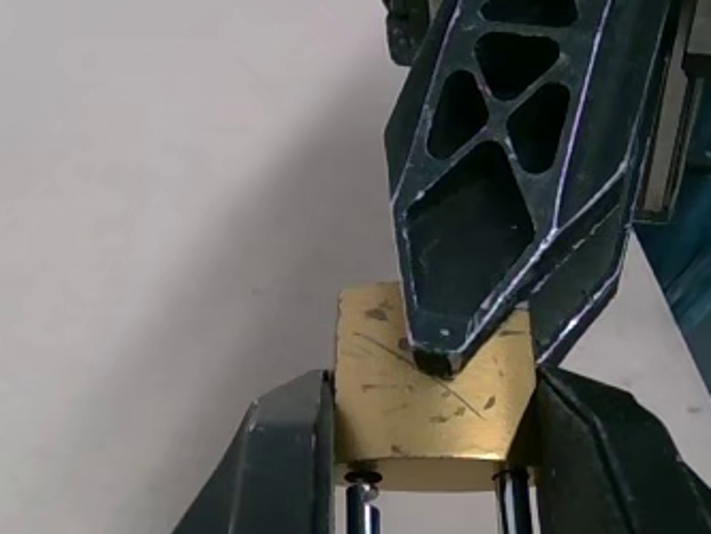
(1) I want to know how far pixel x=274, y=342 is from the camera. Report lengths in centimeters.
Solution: 24 cm.
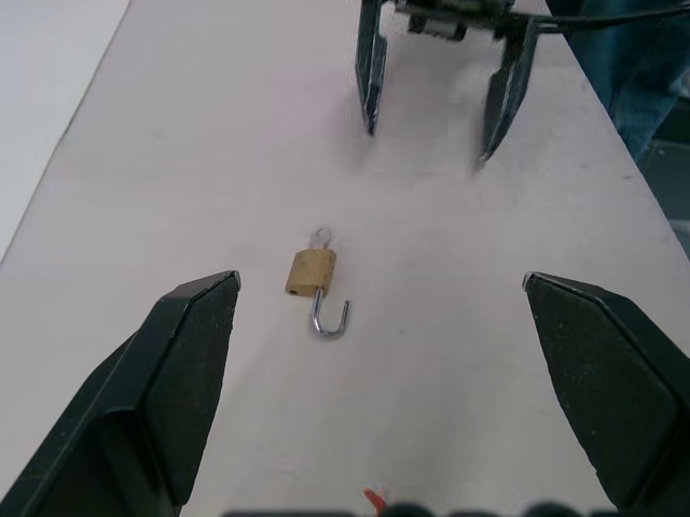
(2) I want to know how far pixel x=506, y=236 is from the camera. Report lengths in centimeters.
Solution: 20 cm.
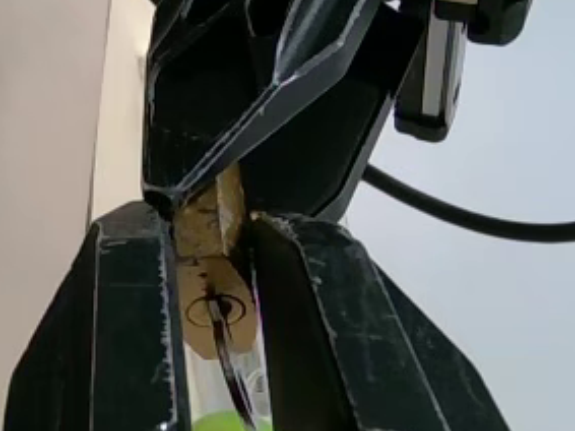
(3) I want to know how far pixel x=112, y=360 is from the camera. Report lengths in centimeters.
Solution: 7 cm.
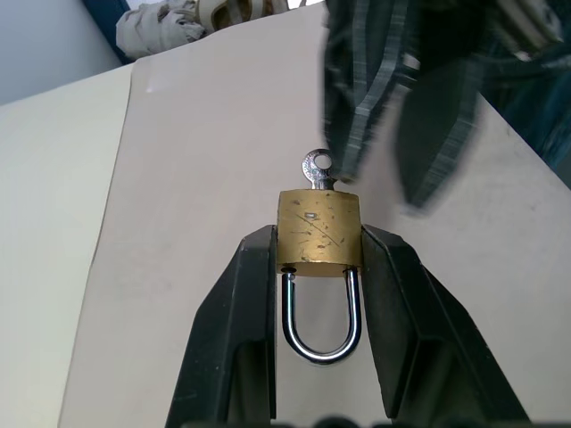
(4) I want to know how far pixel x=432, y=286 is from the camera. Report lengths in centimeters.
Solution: 7 cm.
